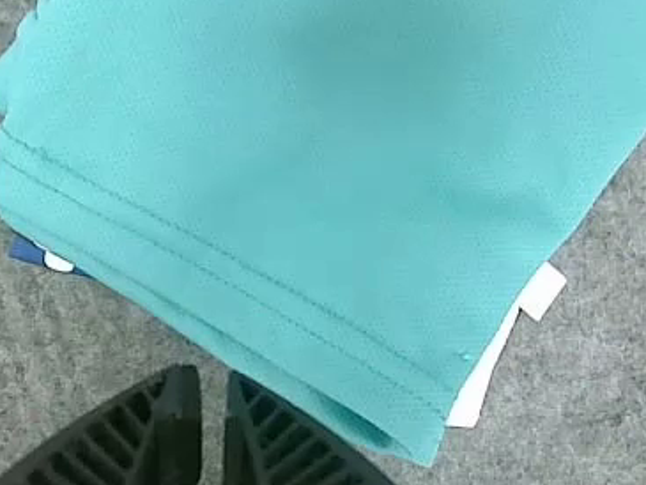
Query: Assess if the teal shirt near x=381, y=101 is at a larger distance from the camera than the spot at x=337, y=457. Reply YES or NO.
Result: YES
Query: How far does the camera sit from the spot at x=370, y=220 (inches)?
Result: Maybe 7.9 in.
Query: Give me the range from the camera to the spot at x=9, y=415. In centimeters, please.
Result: 26.3 cm, roughly.
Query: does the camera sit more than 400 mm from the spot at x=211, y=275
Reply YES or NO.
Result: NO
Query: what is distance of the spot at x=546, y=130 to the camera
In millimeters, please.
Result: That's 204 mm.
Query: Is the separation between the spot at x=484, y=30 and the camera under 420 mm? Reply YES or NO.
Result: YES
